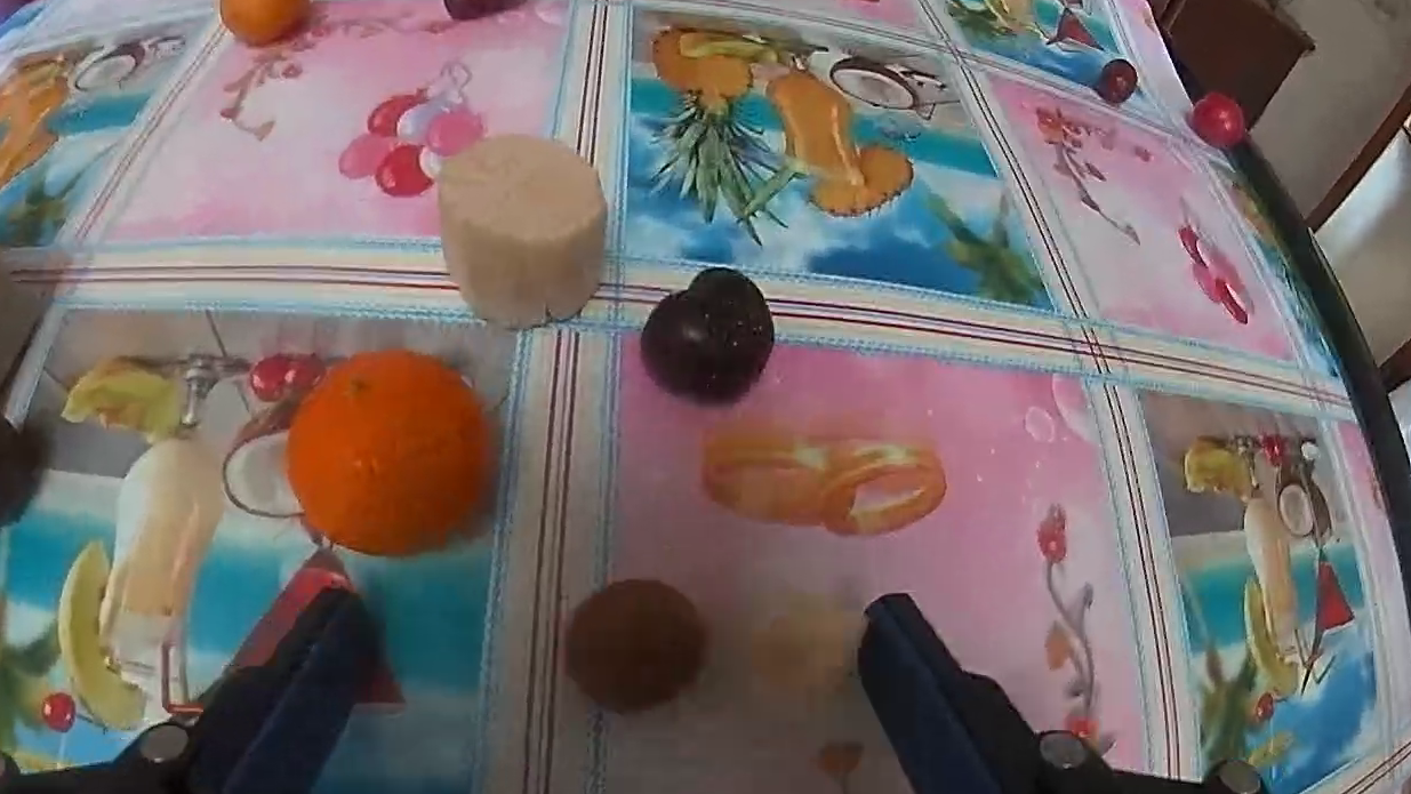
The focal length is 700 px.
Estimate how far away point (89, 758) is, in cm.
9.5
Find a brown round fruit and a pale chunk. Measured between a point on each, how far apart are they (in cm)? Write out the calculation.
Brown round fruit: at (635, 643), depth ≈ 11.9 cm
Pale chunk: at (804, 648), depth ≈ 12.1 cm
Gap in the image plane ≈ 3.1 cm
Depth gap = 12.1 − 11.9 = 0.2 cm
Straight-line distance = √(gap in the image plane² + depth gap²) = √(3.1² + 0.2²) = 3.1 cm
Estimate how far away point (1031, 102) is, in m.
0.225
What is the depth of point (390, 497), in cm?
10.4
